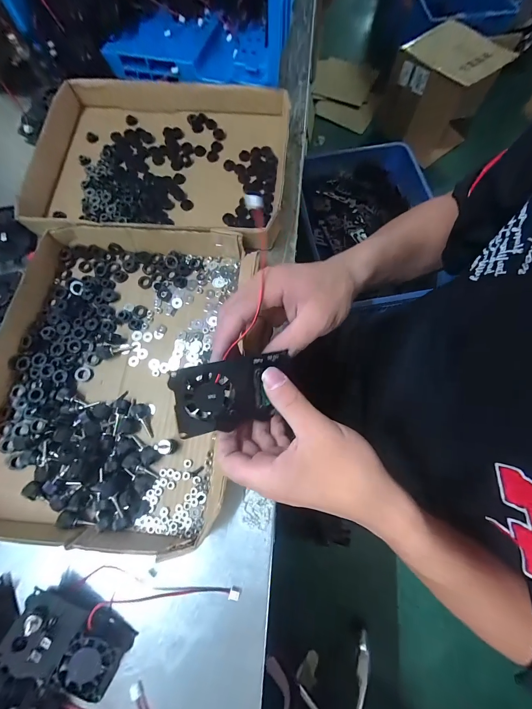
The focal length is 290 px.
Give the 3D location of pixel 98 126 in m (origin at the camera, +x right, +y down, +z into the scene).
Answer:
(-0.236, -0.320, 0.401)

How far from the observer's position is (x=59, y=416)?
0.28 m

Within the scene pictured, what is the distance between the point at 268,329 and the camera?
0.922 feet

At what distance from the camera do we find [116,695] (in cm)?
23.1

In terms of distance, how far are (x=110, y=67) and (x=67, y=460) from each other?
0.56m

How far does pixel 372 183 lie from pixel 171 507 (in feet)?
3.88

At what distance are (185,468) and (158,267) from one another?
0.754 ft

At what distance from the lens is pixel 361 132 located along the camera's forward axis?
1414 millimetres

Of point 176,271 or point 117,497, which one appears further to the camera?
point 176,271

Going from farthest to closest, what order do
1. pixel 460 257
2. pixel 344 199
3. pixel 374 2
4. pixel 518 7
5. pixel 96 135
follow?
pixel 374 2 → pixel 518 7 → pixel 344 199 → pixel 96 135 → pixel 460 257

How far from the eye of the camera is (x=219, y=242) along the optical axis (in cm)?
33.2

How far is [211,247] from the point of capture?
33.7 cm

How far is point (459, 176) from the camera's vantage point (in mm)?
1284

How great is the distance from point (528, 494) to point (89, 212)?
0.51m

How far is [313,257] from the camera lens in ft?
3.09

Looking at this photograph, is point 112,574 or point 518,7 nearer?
point 112,574

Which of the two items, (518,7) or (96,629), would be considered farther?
(518,7)

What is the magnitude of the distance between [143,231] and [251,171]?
16.7 cm

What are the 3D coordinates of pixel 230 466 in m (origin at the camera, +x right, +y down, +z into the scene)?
(-0.026, 0.082, 0.210)

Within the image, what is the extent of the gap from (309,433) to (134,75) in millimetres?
592

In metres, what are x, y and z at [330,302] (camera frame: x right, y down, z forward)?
(0.052, -0.042, 0.233)

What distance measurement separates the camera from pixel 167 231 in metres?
0.32

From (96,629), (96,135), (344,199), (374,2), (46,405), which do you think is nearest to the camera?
(96,629)
